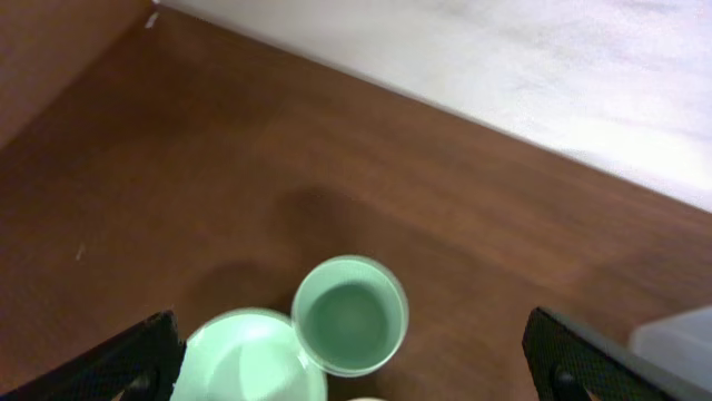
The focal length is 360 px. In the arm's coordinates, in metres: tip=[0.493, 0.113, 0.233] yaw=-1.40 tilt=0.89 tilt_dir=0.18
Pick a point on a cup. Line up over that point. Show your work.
Cup: pixel (349, 306)
Going straight down, the gripper lands at: (357, 357)
Offset right in the image ~ -0.007 m
Offset up in the image ~ 0.042 m
Image right, in the arm's axes = (cos(yaw), sin(yaw)) = (cos(-1.40), sin(-1.40)) = (0.170, -0.985)
Image up, in the arm's axes = (-sin(yaw), cos(yaw)) = (0.985, 0.170)
Move = offset right * image right + offset up * image up = -0.007 * (0.170, -0.985) + 0.042 * (0.985, 0.170) = (0.040, 0.014) m
Goal = tip + move = (0.493, 0.113) + (0.040, 0.014) = (0.533, 0.127) m
Length of the move = sqrt(0.040**2 + 0.014**2) = 0.042 m
Lined up to begin with (within 0.02 m)? 0.042 >= 0.02, so no
